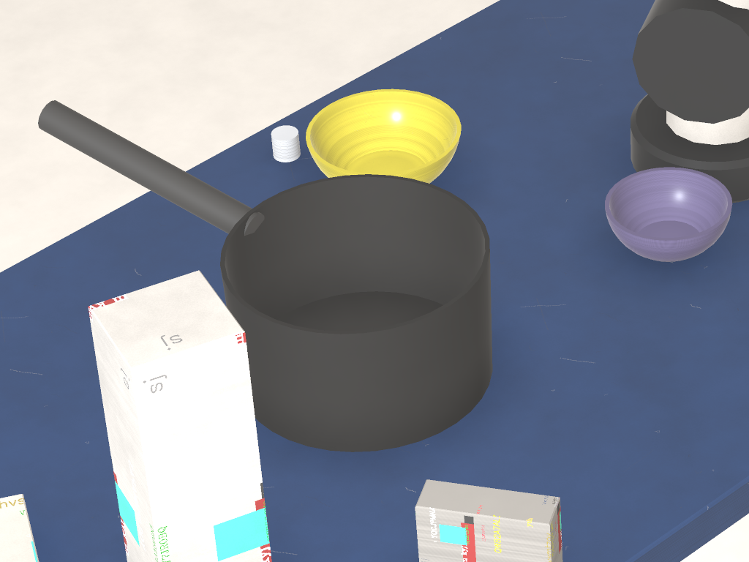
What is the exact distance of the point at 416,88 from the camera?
2238 mm

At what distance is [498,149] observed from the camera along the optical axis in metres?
2.166

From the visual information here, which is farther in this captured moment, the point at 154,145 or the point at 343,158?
the point at 154,145

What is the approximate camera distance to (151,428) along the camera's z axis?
1698 mm

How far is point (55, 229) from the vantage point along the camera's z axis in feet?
10.515

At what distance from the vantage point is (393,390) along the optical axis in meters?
1.880

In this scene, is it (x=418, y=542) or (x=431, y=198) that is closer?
(x=418, y=542)

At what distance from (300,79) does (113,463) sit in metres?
1.658

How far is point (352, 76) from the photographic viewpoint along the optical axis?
3404 mm

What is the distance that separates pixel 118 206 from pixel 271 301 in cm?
124.6

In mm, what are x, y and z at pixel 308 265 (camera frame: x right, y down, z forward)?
(-44, -10, 2012)

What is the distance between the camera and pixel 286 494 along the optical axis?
188.0cm

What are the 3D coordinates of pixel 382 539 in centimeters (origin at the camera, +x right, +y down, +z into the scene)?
(0.5, 15.6, 184.0)

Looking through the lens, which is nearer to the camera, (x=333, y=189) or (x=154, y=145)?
(x=333, y=189)

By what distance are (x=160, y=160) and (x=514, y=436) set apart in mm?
298

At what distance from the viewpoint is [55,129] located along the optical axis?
201.6cm

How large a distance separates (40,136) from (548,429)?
5.033ft
